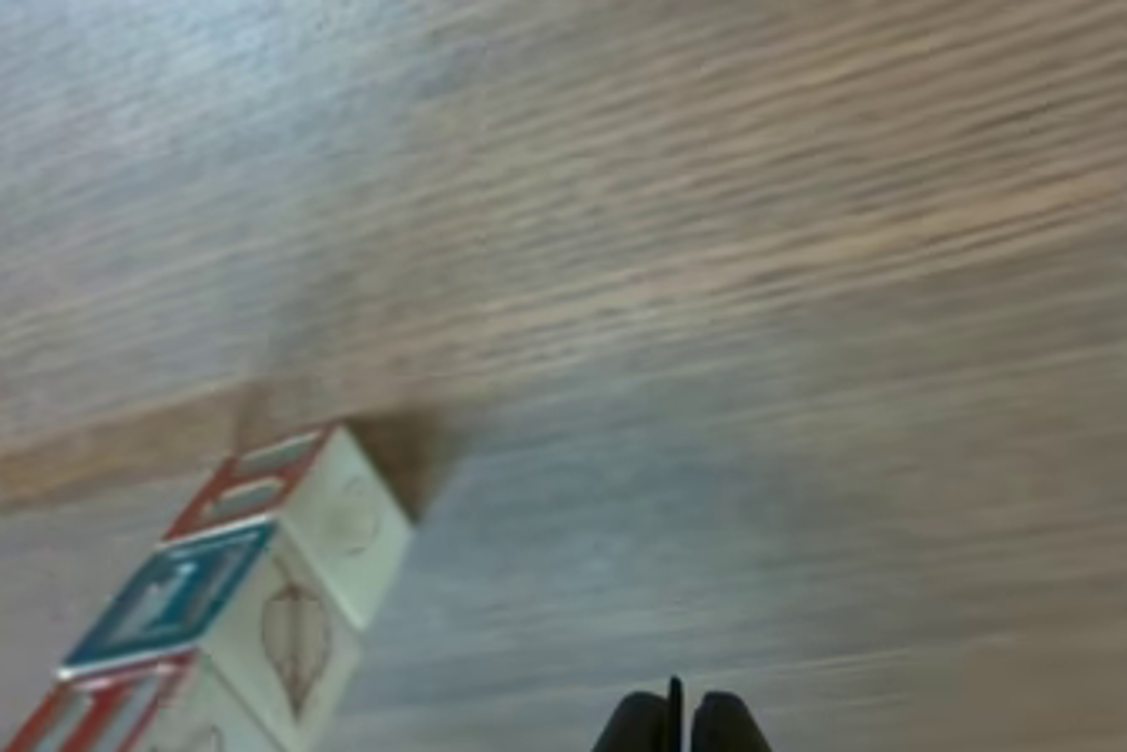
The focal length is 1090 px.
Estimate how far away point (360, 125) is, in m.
0.183
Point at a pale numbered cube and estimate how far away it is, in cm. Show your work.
Position in the image: (229, 599)
Edge pixels: (129, 582), (354, 670)
Size in the image = sqrt((354 - 129)**2 + (670 - 582)**2) = 242 px
True size ~ 4.1 cm
Depth = focal length * true size / size in the image = 1090 * 4.1 / 242 = 18.5 cm
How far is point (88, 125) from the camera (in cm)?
19.0
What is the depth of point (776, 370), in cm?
19.6
